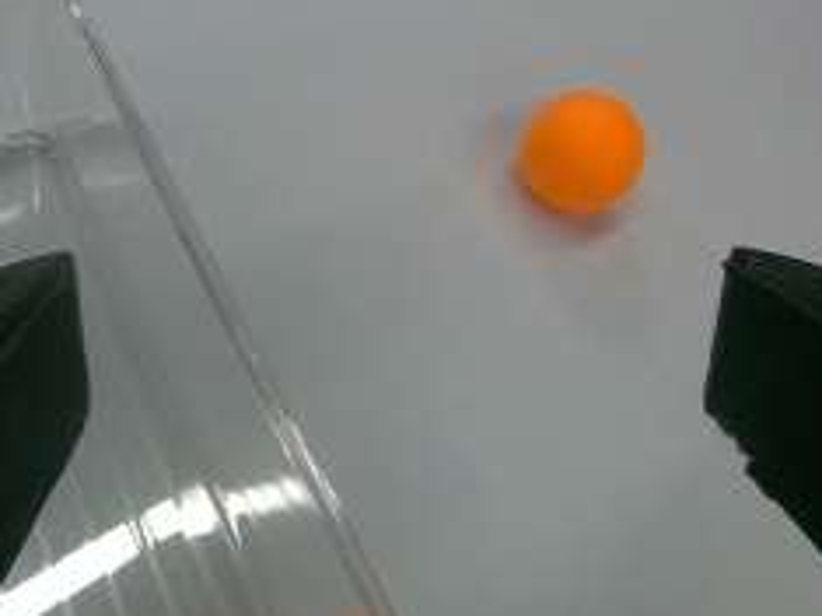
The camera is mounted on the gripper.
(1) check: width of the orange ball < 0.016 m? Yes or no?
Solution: No
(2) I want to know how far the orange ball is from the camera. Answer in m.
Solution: 0.239 m
